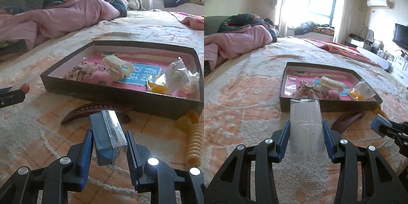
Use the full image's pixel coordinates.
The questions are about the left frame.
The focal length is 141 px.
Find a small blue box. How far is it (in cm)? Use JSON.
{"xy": [104, 141], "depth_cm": 10.2}
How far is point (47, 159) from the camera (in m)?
0.153
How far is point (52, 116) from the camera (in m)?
0.215
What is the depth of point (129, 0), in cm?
182.8
